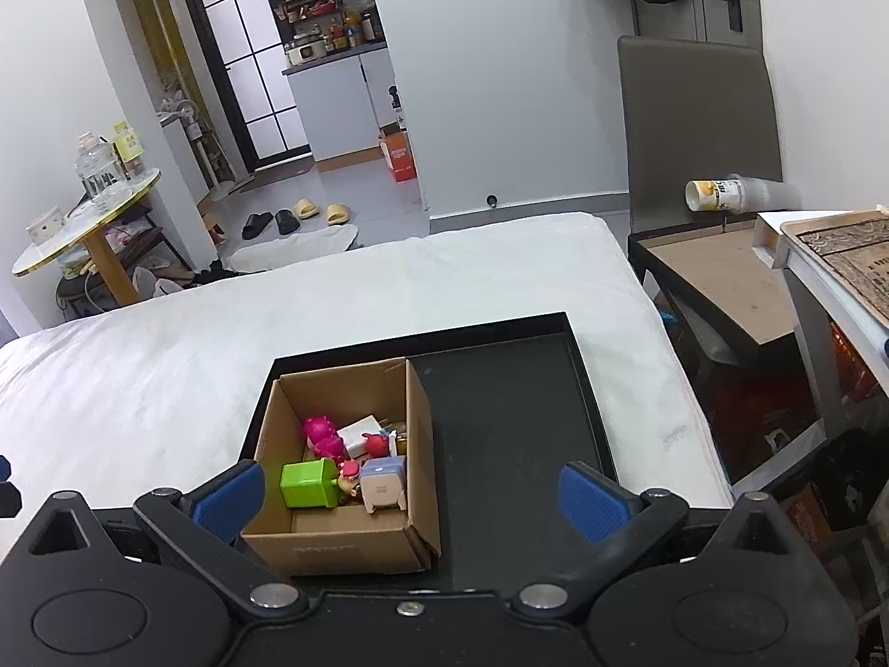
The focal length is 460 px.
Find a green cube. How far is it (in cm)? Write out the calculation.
Location: (306, 485)
Edge pixels: (279, 483), (336, 483)
Span in the image = 336 - 279 = 57 px
True span ≈ 5.9 cm
Depth = focal length * true span / span in the image = 460 * 5.9 / 57 = 47.6 cm
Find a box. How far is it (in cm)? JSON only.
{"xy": [341, 540], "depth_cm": 35.3}
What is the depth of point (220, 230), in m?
2.44
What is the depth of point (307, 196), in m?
2.61
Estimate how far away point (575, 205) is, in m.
1.75
